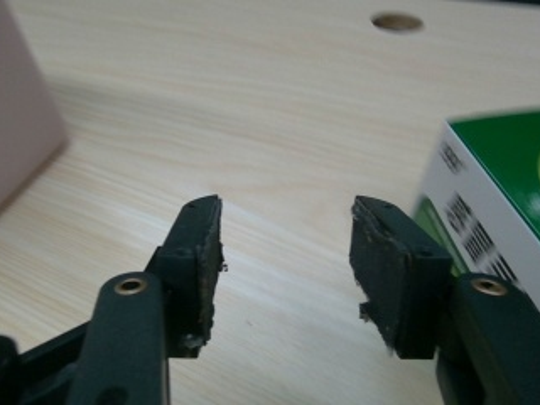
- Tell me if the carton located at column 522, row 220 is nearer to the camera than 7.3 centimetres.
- no
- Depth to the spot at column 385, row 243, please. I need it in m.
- 0.082 metres from the camera.
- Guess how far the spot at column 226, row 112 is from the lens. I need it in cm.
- I'd estimate 26.1 centimetres.
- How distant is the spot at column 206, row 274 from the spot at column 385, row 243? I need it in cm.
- About 3.9 centimetres.
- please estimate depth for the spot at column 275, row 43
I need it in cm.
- Close to 33.5 centimetres.
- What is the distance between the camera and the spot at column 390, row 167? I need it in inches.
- Close to 8.6 inches.
